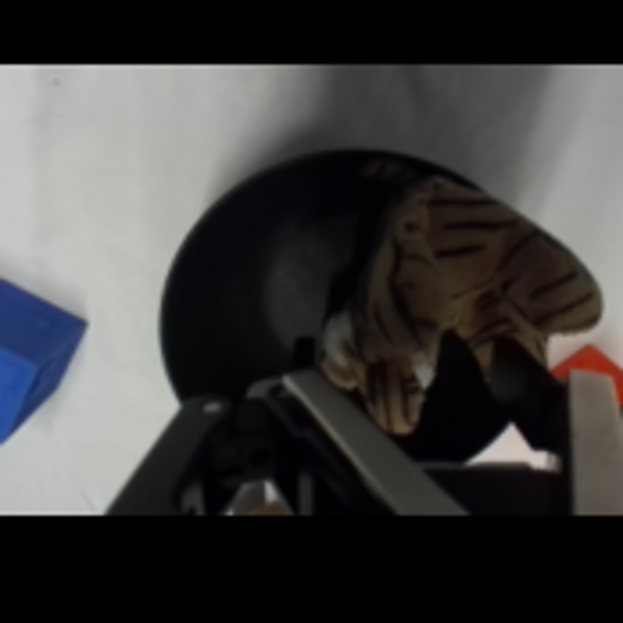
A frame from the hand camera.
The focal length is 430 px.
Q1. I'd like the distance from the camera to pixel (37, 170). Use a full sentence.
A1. From the lens, pixel (37, 170) is about 22.4cm away.

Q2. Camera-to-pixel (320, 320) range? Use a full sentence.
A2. The distance from the camera to pixel (320, 320) comes out to 25.2cm.

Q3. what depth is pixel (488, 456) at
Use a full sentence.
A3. From the lens, pixel (488, 456) is about 29.6cm away.

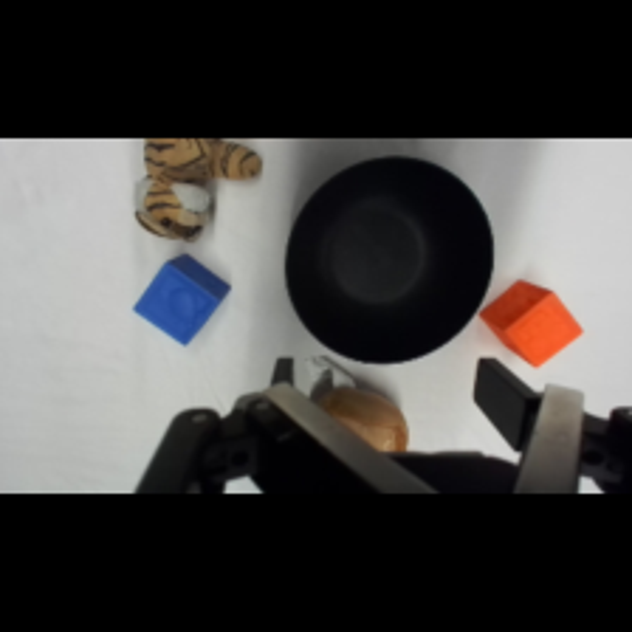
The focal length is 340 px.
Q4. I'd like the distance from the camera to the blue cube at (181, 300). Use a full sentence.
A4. From the lens, the blue cube at (181, 300) is about 29.2cm away.

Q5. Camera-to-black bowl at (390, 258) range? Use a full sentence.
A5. The distance from the camera to the black bowl at (390, 258) comes out to 33.8cm.

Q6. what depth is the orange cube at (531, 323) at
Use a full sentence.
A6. From the lens, the orange cube at (531, 323) is about 31.8cm away.

